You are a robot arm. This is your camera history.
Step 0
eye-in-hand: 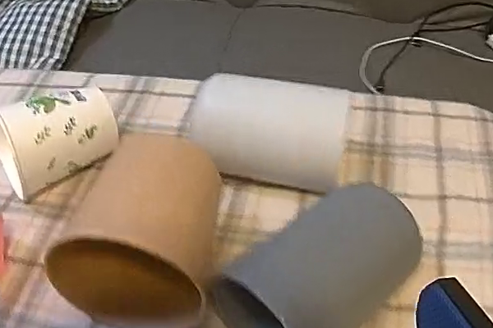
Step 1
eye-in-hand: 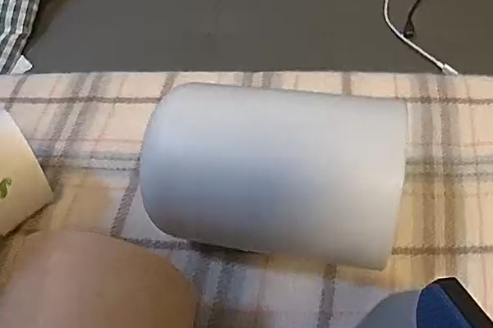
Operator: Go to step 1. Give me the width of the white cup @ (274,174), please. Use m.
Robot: 0.066 m.
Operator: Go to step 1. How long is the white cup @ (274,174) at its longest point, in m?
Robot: 0.099 m.
